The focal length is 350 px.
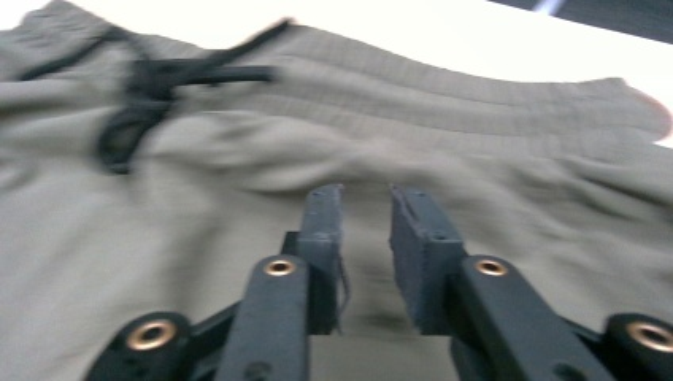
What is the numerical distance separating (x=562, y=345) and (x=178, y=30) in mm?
277

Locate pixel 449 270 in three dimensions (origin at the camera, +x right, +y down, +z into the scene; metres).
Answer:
(0.025, 0.018, 0.075)

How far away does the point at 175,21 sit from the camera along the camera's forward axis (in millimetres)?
251

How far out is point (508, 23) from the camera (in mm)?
241

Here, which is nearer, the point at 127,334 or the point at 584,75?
the point at 127,334

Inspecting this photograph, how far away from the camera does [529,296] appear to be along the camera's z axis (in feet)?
0.204

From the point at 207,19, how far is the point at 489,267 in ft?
0.854

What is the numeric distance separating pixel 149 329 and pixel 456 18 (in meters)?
0.266

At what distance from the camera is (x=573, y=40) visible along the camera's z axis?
22.8 centimetres

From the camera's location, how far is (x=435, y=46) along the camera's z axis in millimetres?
227

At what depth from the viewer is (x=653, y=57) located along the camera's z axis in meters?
0.215

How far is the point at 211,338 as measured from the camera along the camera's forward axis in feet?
0.200

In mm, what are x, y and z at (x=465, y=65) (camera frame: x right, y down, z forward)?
(81, -78, 215)

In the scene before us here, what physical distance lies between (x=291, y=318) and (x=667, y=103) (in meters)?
0.243

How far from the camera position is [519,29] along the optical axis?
0.236m
